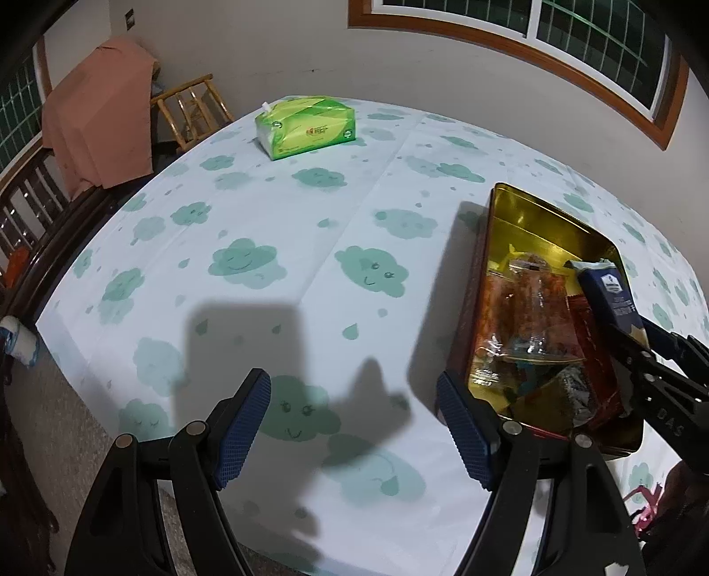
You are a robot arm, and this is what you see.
additional distance the spot at pixel (383, 368) beyond the spot at pixel (311, 472) (cm):
3.9
real distance the spot at pixel (559, 158) to the spot at pixel (383, 368) (cm):
129.2
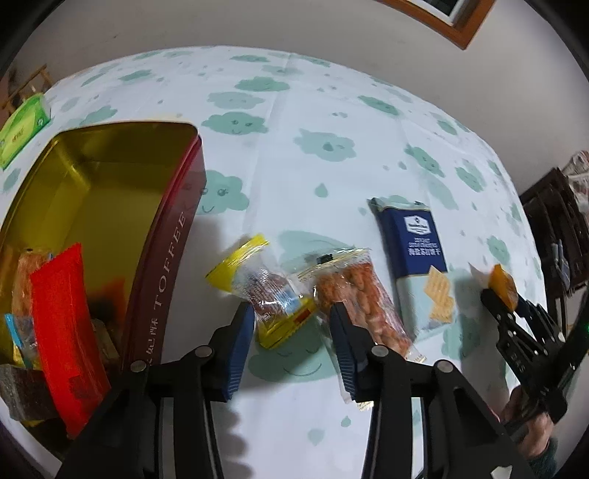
additional distance the spot at pixel (212, 225) beyond the spot at pixel (165, 237) (cm):
4.6
real distance the spot at pixel (212, 225) to the spot at pixel (165, 237) (cm):
4.9
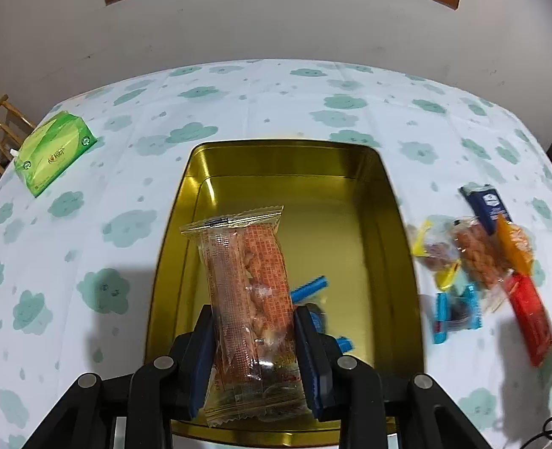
additional distance the spot at pixel (143, 92) beyond the spot at pixel (317, 125) (cm):
8.1
real distance the spot at pixel (350, 128) to the spot at pixel (122, 258) (cm):
31.4
